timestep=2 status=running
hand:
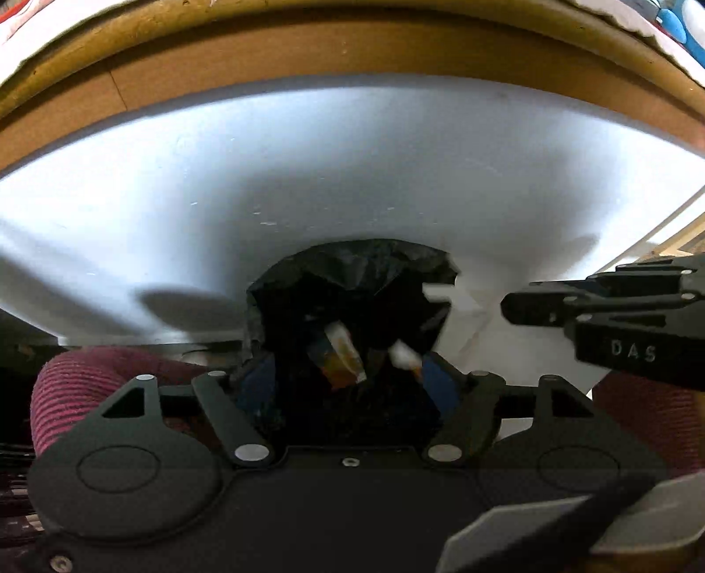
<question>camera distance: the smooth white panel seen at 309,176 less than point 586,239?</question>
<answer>Yep.</answer>
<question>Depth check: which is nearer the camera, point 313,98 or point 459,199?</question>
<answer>Point 313,98.</answer>
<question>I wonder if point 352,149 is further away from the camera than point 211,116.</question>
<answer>Yep.</answer>
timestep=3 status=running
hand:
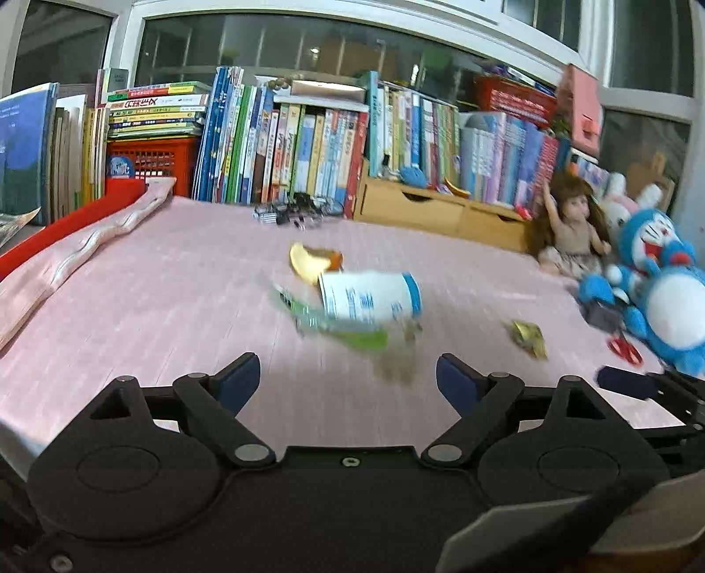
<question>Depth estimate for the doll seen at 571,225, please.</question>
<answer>Around 63.3 centimetres.</answer>
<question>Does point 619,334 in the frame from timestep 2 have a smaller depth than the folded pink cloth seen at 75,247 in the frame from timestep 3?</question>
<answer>Yep.</answer>
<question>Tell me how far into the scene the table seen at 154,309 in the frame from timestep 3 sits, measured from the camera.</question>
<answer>Around 29.6 centimetres.</answer>
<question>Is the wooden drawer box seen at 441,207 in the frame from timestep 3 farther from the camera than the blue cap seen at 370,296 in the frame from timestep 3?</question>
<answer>Yep.</answer>
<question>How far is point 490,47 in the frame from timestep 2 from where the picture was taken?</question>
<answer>Around 12.1 centimetres.</answer>
